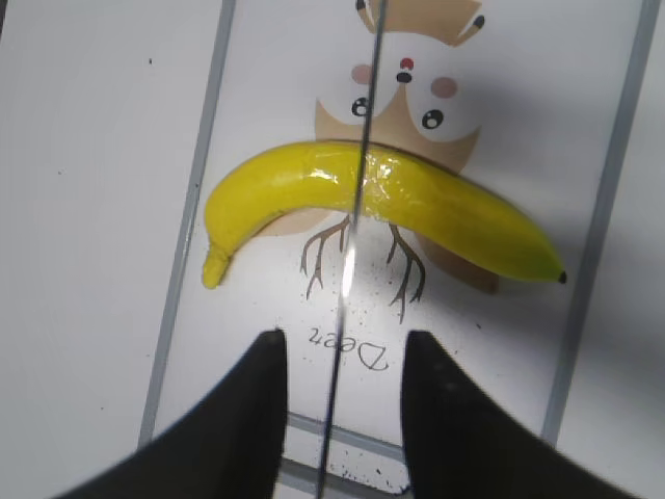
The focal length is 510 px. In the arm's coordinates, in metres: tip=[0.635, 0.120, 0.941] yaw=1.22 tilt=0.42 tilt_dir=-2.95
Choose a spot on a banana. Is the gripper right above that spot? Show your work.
Banana: pixel (409, 192)
Spot straight below the gripper: (402, 289)
Offset right in the image ≈ 0.006 m
Offset up in the image ≈ 0.049 m
Image right, in the arm's axes = (cos(yaw), sin(yaw)) = (cos(1.22), sin(1.22)) = (0.344, 0.939)
Image up, in the arm's axes = (-sin(yaw), cos(yaw)) = (-0.939, 0.344)
Move = offset right · image right + offset up · image up = 0.006 · (0.344, 0.939) + 0.049 · (-0.939, 0.344) = (-0.044, 0.022) m
Target = tip + move = (0.635, 0.120) + (-0.044, 0.022) = (0.591, 0.142) m
Length of the move = √((-0.044)² + 0.022²) = 0.049 m
Lined up (within 0.02 m)? 0.049 ≥ 0.02, so no
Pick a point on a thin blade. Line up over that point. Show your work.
Thin blade: pixel (349, 255)
Spot straight below the gripper: (402, 289)
Offset right in the image ≈ -0.029 m
Offset up in the image ≈ 0.018 m
Image right, in the arm's axes = (cos(yaw), sin(yaw)) = (cos(1.22), sin(1.22)) = (0.344, 0.939)
Image up, in the arm's axes = (-sin(yaw), cos(yaw)) = (-0.939, 0.344)
Move = offset right · image right + offset up · image up = -0.029 · (0.344, 0.939) + 0.018 · (-0.939, 0.344) = (-0.027, -0.021) m
Target = tip + move = (0.635, 0.120) + (-0.027, -0.021) = (0.608, 0.099) m
Length of the move = √((-0.027)² + (-0.021)²) = 0.034 m
Lined up before moving (within 0.02 m)? 0.034 ≥ 0.02, so no
